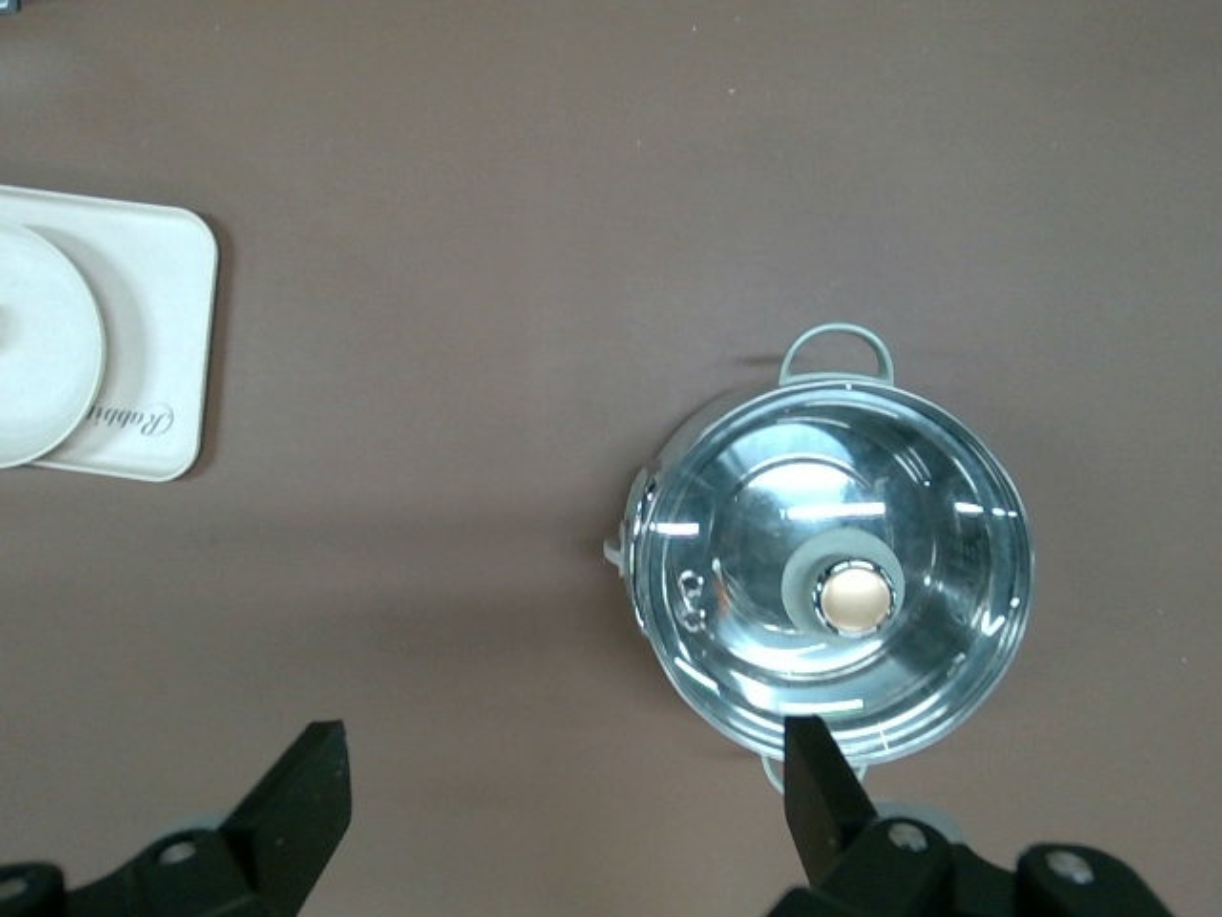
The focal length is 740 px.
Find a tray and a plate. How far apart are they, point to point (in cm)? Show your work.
Tray: pixel (146, 256), depth ~ 59.6 cm
Plate: pixel (52, 335), depth ~ 60.3 cm
Difference across the image ~ 10.3 cm
Depth difference = 60.3 - 59.6 = 0.7 cm
Distance = sqrt(difference across the image**2 + depth difference**2) = sqrt(10.3**2 + 0.7**2) = 10.3 cm
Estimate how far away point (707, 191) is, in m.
0.578
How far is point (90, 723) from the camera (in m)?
0.634
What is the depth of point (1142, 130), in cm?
55.9
